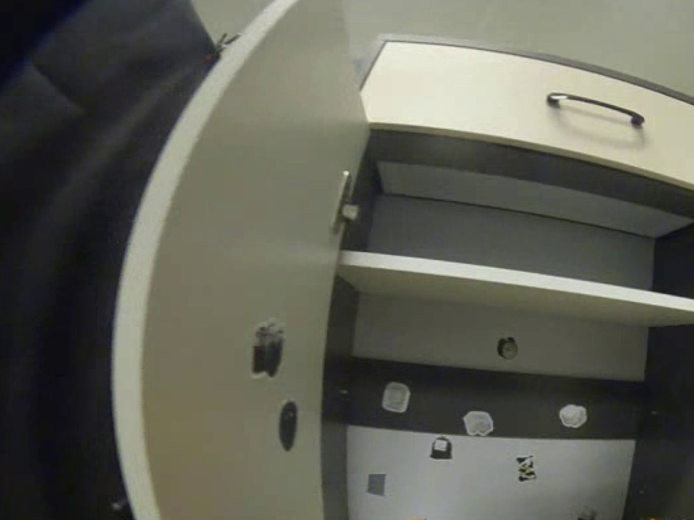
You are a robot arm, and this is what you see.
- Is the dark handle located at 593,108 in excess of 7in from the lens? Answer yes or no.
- yes
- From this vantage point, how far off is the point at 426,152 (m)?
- approx. 0.488m
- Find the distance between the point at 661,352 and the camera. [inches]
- approx. 19.8in
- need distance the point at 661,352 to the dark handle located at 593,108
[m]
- approx. 0.447m
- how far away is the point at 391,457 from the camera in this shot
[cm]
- approx. 60.5cm
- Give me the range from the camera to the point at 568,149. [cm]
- approx. 39.1cm
